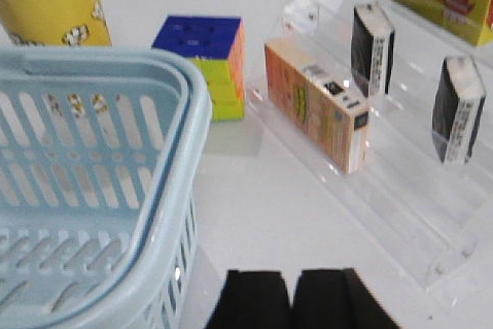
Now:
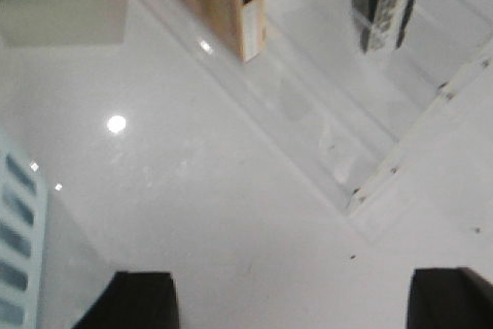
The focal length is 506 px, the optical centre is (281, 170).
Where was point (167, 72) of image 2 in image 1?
[288, 177]
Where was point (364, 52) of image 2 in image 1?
[442, 162]
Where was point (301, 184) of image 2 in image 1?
[388, 261]
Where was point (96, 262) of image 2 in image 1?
hidden
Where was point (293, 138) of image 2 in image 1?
[382, 229]
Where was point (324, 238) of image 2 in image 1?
[406, 303]
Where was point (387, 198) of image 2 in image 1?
[459, 279]
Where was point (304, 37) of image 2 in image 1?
[392, 162]
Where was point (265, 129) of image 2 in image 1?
[360, 221]
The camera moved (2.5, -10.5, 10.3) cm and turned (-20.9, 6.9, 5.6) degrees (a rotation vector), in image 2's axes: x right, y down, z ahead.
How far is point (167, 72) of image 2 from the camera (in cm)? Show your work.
In image 1: (288, 177)
Lens distortion: small
Corrected for the turn = (288, 177) rotated by (20.9, -6.9, -5.6) degrees = (216, -13)
Parallax in y = -13 - 72 = -85 px
Pixels from centre = -13 - 170 = -183 px
Depth = (focal length × move down - pixels from centre × move ahead) / parallax = (506 × (-10.5) - (-183) × 10.3) / (-85) = (-5313 - (-1884.9)) / (-85) = -3428.1 / (-85) = 40.3 cm
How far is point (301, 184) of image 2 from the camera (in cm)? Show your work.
In image 1: (388, 261)
Lens distortion: small
Corrected for the turn = (388, 261) rotated by (20.9, -6.9, -5.6) degrees = (325, 67)
Parallax in y = 67 - 184 = -117 px
Pixels from centre = 67 - 170 = -103 px
Depth = (focal length × move down - pixels from centre × move ahead) / parallax = (506 × (-10.5) - (-103) × 10.3) / (-117) = (-5313 - (-1060.9)) / (-117) = -4252.1 / (-117) = 36.3 cm
